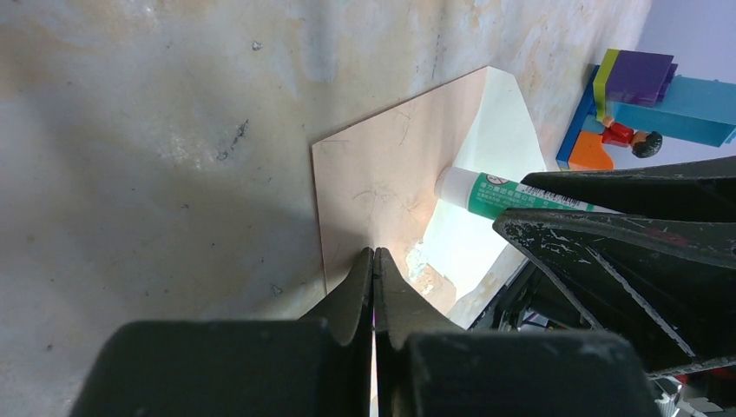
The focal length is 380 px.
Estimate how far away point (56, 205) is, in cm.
6.6
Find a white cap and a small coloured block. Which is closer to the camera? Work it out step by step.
White cap: at (453, 187), depth ≈ 17.3 cm
Small coloured block: at (640, 71), depth ≈ 30.5 cm
Depths: 17.3 < 30.5
Answer: white cap
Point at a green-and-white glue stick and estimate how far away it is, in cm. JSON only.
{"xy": [482, 193], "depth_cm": 16.4}
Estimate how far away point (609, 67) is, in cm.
31.8
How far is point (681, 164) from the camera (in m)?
0.137
